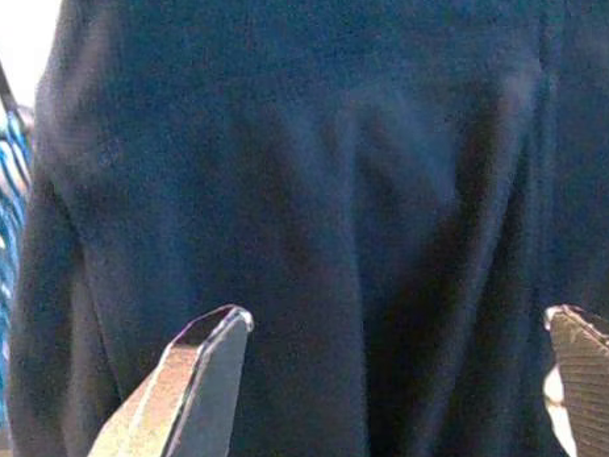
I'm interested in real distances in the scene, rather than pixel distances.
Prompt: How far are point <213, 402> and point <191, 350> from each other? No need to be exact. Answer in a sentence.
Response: I get 1 centimeter.

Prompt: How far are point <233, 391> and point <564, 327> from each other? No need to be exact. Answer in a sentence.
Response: I get 6 centimeters.

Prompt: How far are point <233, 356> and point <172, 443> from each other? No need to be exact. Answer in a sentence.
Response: I get 3 centimeters.

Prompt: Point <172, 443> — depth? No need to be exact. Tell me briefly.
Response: About 7 centimeters.

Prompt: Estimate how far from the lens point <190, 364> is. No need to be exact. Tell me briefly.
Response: Looks like 8 centimeters.

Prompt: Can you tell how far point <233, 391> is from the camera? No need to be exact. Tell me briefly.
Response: 10 centimeters.

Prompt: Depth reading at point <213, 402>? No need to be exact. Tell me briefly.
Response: 9 centimeters from the camera.

